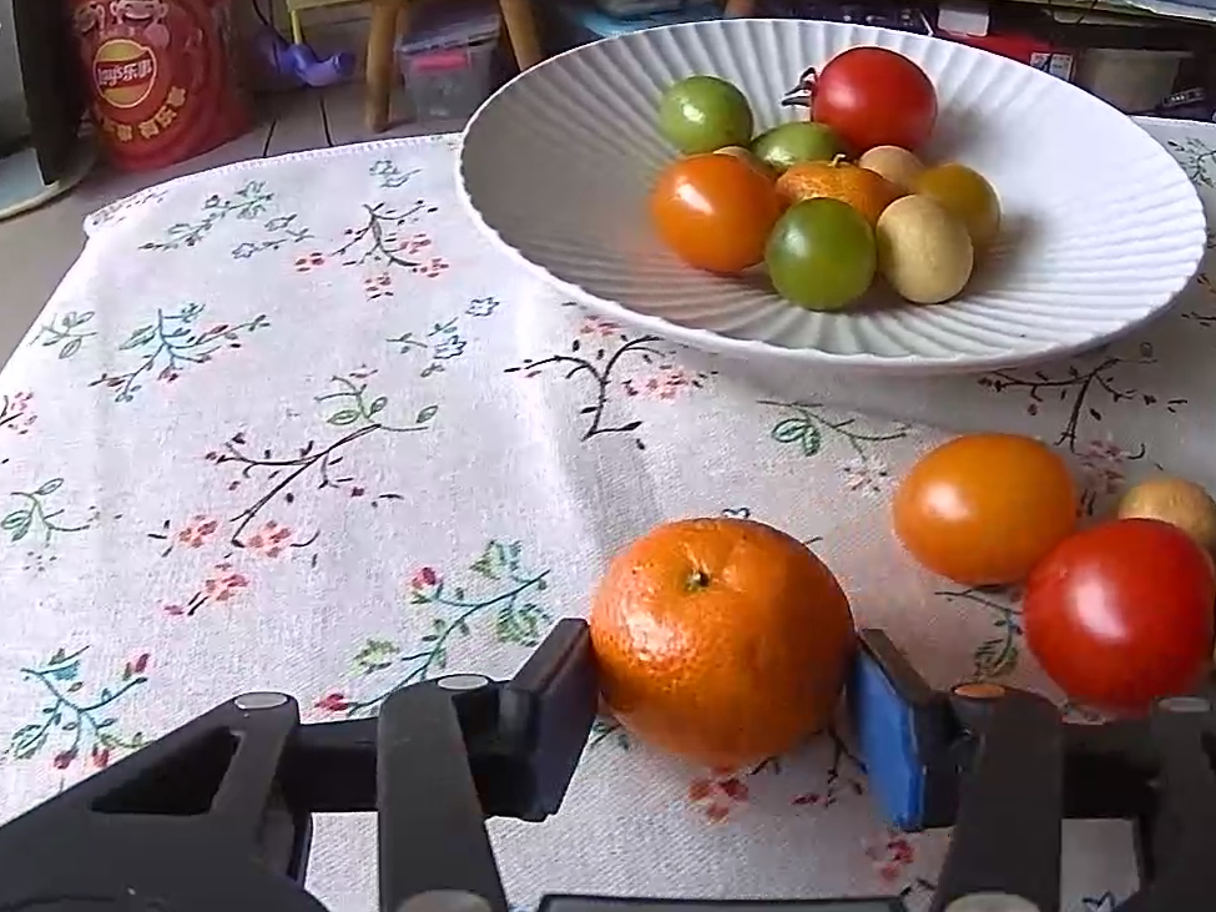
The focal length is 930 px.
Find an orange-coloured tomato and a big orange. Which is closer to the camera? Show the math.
Orange-coloured tomato: pixel (987, 503), depth: about 17.1 cm
Big orange: pixel (717, 621), depth: about 13.4 cm
Comparison: 13.4 < 17.1
Closer to the camera: big orange
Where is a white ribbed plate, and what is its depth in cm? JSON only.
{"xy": [564, 154], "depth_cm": 26.2}
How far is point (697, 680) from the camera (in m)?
0.133
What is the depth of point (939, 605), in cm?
18.0
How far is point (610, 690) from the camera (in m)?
0.140
